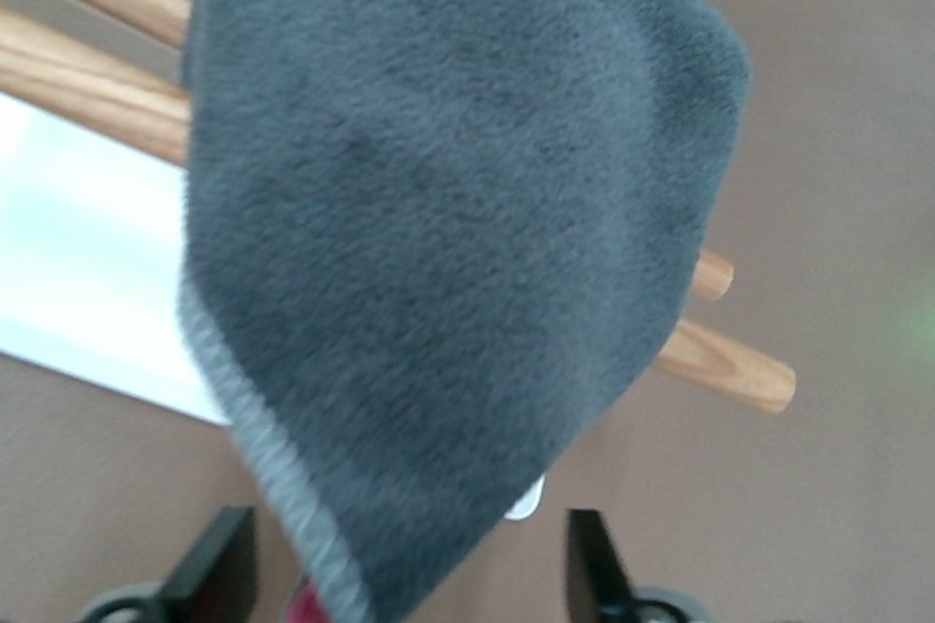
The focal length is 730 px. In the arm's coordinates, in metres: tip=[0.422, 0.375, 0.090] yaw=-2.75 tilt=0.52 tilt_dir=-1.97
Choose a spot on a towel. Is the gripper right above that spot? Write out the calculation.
Towel: at (465, 92)
Spot straight below the gripper: (323, 513)
Offset right in the image ≈ -0.011 m (as if seen from straight overhead; perspective puts the point's pixel right of the landing spot)
Offset up in the image ≈ 0.077 m
Image right, in the arm's axes = (cos(yaw), sin(yaw)) = (cos(-2.75), sin(-2.75)) = (-0.924, -0.382)
Image up, in the arm's axes = (-sin(yaw), cos(yaw)) = (0.382, -0.924)
Move = offset right * image right + offset up * image up = -0.011 * (-0.924, -0.382) + 0.077 * (0.382, -0.924) = (0.040, -0.067) m
Target = tip + move = (0.422, 0.375) + (0.040, -0.067) = (0.462, 0.308) m
Distance to move = sqrt(0.040^2 + (-0.067)^2) = 0.078 m
Lined up (within 0.02 m)? 0.078 >= 0.02, so no
